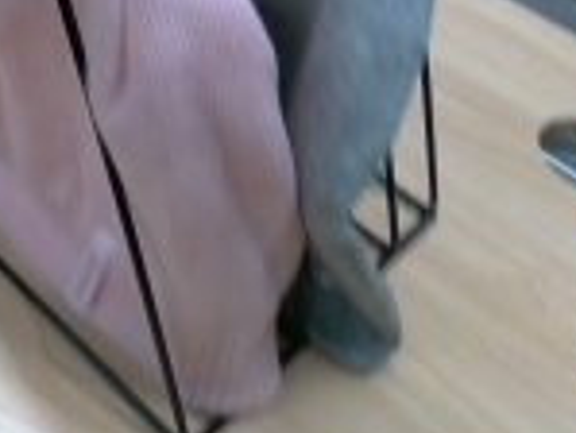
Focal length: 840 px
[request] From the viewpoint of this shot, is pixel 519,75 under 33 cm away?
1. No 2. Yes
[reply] 1
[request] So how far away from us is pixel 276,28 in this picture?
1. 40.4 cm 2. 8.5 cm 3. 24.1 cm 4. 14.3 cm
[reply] 3
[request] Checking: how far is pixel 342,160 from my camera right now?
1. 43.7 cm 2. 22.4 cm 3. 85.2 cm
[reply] 2
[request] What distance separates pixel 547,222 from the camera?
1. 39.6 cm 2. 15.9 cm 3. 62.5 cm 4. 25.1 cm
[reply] 1
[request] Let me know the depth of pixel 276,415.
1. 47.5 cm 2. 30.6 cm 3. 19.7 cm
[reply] 2
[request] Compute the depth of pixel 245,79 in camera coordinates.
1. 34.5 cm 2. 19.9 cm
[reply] 2
